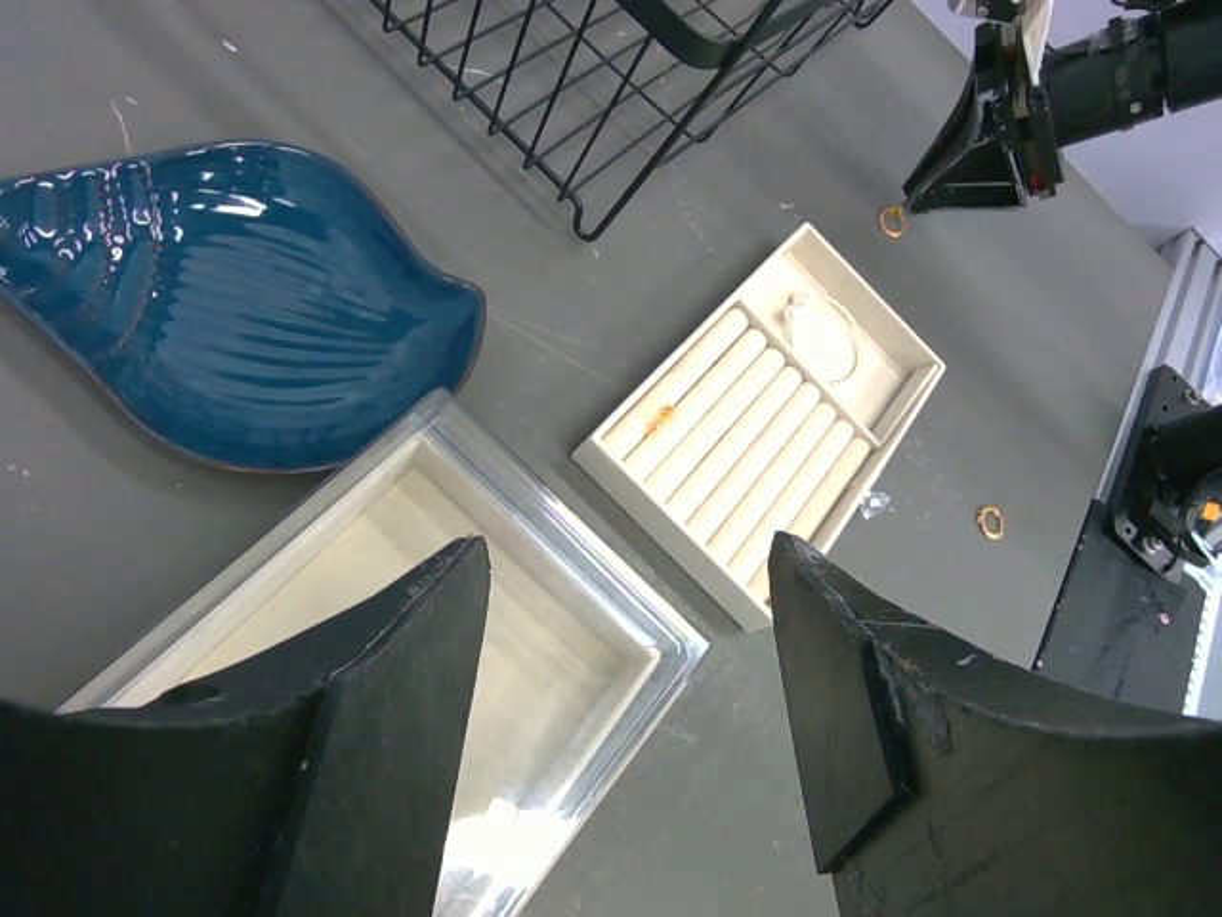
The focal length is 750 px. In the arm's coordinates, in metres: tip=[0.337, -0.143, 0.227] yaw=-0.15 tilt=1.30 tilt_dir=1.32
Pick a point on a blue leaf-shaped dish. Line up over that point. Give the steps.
Blue leaf-shaped dish: at (231, 285)
Going straight down, the gripper lands at: (460, 678)
Offset right in the picture ≈ -0.123 m
Offset up in the picture ≈ 0.164 m
Picture right, in the arm's axes = (cos(yaw), sin(yaw)) = (cos(-0.15), sin(-0.15)) = (0.989, -0.149)
Picture up, in the arm's axes = (-sin(yaw), cos(yaw)) = (0.149, 0.989)
Move = offset right × picture right + offset up × picture up = -0.123 × (0.989, -0.149) + 0.164 × (0.149, 0.989) = (-0.097, 0.181) m
Goal = tip + move = (0.337, -0.143) + (-0.097, 0.181) = (0.240, 0.038) m
Length of the move = √((-0.097)² + 0.181²) = 0.205 m
Already lined up (within 0.02 m)? 0.205 ≥ 0.02, so no
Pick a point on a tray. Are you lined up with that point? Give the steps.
Tray: at (766, 428)
Going straight down, the gripper lands at: (460, 678)
Offset right in the picture ≈ 0.159 m
Offset up in the picture ≈ 0.145 m
Picture right, in the arm's axes = (cos(yaw), sin(yaw)) = (cos(-0.15), sin(-0.15)) = (0.989, -0.149)
Picture up, in the arm's axes = (-sin(yaw), cos(yaw)) = (0.149, 0.989)
Move = offset right × picture right + offset up × picture up = 0.159 × (0.989, -0.149) + 0.145 × (0.149, 0.989) = (0.179, 0.120) m
Goal = tip + move = (0.337, -0.143) + (0.179, 0.120) = (0.516, -0.023) m
Length of the move = √(0.179² + 0.120²) = 0.216 m
Lined up (within 0.02 m)? 0.216 ≥ 0.02, so no
